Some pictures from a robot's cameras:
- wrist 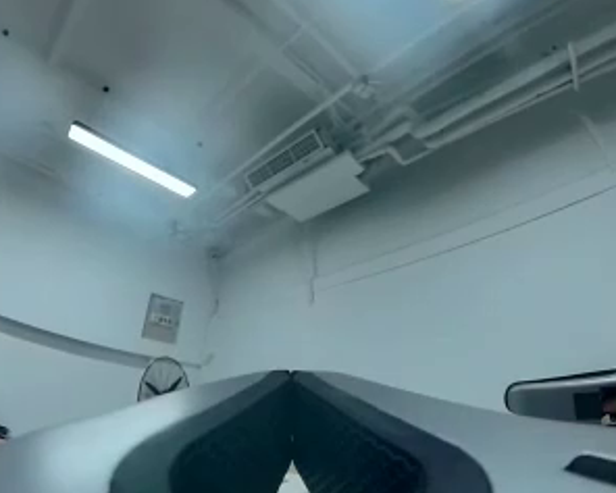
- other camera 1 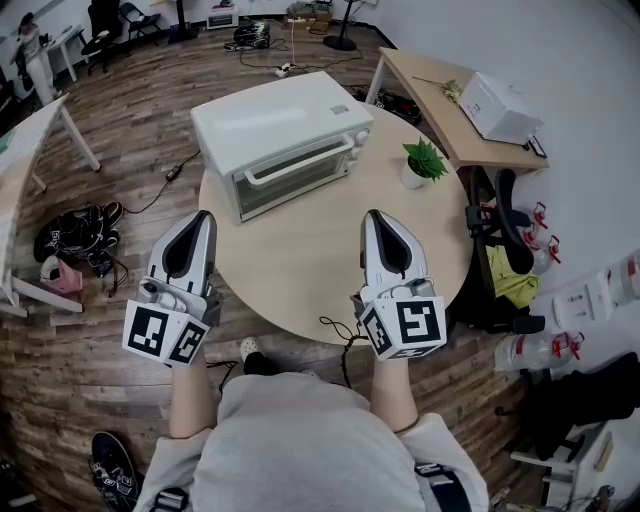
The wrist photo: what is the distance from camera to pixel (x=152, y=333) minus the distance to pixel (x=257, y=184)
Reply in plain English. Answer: Taking pixel (x=257, y=184) as the reference, pixel (x=152, y=333) is farther away by 0.79 m.
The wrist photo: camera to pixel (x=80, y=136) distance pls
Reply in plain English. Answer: The estimated depth of pixel (x=80, y=136) from the camera is 2.10 m.
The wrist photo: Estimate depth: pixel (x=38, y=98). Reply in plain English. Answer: From the lens, pixel (x=38, y=98) is about 2.27 m away.
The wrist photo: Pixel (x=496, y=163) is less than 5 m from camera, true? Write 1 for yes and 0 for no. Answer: 1
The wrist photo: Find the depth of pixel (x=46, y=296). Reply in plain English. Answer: Along the camera's viewing axis, pixel (x=46, y=296) is 2.81 m out.
